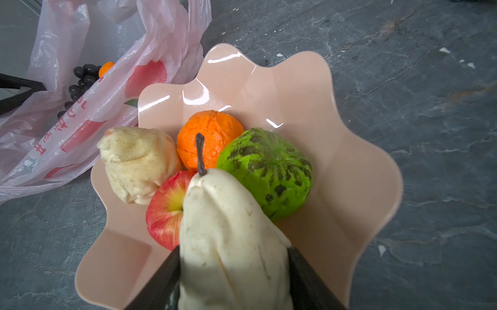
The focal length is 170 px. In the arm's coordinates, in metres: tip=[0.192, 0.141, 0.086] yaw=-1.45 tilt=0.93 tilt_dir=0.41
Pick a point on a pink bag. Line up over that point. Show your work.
Pink bag: pixel (56, 150)
Where the gripper would land: (235, 254)
Error right in the image ≈ -0.235 m
Error up in the image ≈ 0.100 m
Image right, in the arm's axes = (cos(yaw), sin(yaw)) = (cos(-1.45), sin(-1.45)) = (0.121, -0.993)
Image up, in the arm's axes = (-sin(yaw), cos(yaw)) = (0.993, 0.121)
Move = error right × image right + error up × image up = -0.235 × (0.121, -0.993) + 0.100 × (0.993, 0.121) = (0.071, 0.245) m
New position = tip + move = (0.192, 0.141) + (0.071, 0.245) = (0.263, 0.386) m
Distance to move = √(0.071² + 0.245²) = 0.255 m
Already lined up (within 0.02 m)? 0.255 ≥ 0.02, so no
